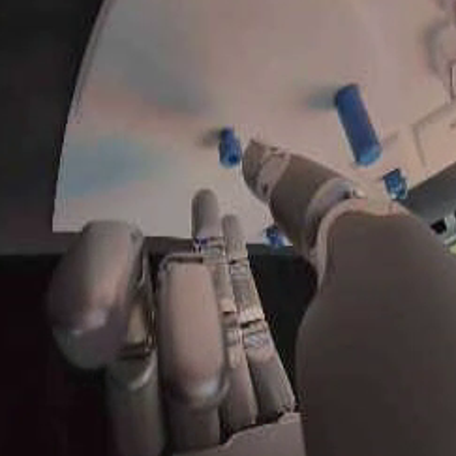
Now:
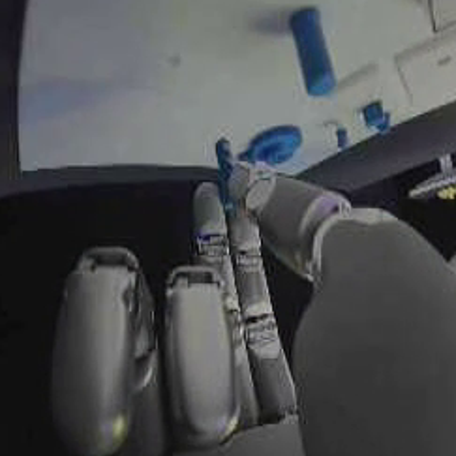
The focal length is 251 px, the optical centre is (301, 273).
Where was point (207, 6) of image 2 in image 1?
[261, 81]
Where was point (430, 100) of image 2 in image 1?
[441, 162]
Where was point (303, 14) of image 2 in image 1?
[346, 91]
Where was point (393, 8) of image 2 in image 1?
[415, 81]
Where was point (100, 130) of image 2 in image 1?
[141, 196]
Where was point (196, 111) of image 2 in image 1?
[235, 184]
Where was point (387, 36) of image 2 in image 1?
[409, 107]
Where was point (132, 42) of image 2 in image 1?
[188, 108]
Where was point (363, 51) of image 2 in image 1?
[387, 123]
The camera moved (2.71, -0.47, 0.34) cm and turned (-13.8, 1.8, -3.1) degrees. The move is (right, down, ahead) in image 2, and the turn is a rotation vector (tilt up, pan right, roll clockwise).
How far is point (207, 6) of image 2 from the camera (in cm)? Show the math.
Match in image 1: (261, 81)
Lens distortion: too large to triangulate
Depth by eye: about 9.3 cm
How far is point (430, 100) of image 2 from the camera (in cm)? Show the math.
Match in image 1: (441, 162)
Lens distortion: too large to triangulate
Depth by eye: about 26.4 cm
